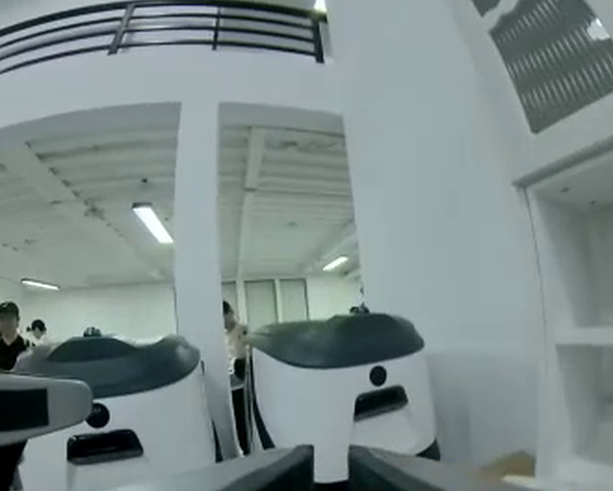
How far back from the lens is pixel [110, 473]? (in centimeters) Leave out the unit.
43.5
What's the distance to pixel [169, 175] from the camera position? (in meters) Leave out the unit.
2.810
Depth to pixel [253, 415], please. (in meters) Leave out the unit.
0.769
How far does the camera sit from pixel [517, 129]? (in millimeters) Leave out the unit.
403
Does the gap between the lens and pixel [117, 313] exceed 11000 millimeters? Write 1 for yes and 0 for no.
0
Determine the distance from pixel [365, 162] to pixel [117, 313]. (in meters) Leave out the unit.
5.539
